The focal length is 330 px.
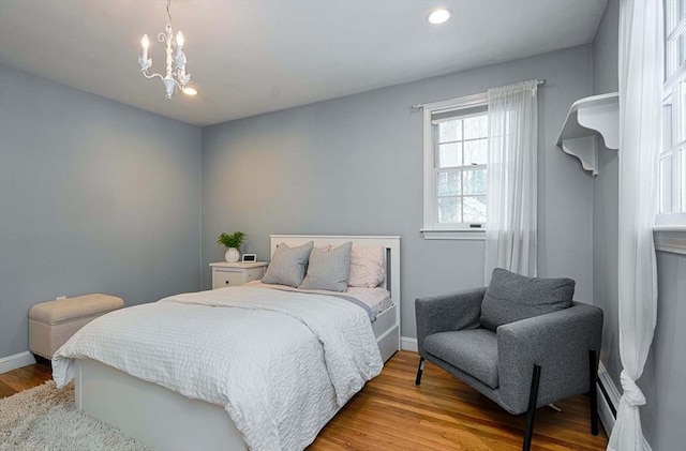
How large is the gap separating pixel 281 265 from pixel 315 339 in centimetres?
137

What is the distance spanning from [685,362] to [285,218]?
11.2ft

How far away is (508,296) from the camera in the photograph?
2.22 metres

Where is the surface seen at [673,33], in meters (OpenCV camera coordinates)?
(1.29, -0.75, 1.29)

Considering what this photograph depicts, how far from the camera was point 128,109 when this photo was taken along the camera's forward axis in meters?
3.68

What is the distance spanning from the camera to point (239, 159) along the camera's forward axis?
4.24 m

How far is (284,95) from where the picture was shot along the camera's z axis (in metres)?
3.49

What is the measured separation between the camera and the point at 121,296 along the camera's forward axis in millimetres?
3629

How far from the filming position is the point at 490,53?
2.66 m

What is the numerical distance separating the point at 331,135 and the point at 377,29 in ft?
4.56

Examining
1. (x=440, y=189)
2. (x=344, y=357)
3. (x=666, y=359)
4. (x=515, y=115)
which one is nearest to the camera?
(x=666, y=359)

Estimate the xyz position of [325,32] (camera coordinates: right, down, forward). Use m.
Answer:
(-0.13, -1.38, 2.35)

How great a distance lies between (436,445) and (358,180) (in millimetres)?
2388

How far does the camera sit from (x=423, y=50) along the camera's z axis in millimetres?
2619

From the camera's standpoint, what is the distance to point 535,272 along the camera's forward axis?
8.55 feet

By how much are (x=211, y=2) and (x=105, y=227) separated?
2.65 m

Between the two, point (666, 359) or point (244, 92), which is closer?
point (666, 359)

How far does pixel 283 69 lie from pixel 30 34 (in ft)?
5.89

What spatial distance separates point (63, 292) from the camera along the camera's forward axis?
3137mm

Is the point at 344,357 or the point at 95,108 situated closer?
the point at 344,357

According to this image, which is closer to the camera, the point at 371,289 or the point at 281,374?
the point at 281,374

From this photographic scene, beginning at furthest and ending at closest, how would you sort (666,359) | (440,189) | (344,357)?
(440,189) → (344,357) → (666,359)

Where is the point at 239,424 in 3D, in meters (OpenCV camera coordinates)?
(-0.42, 0.82, 1.35)
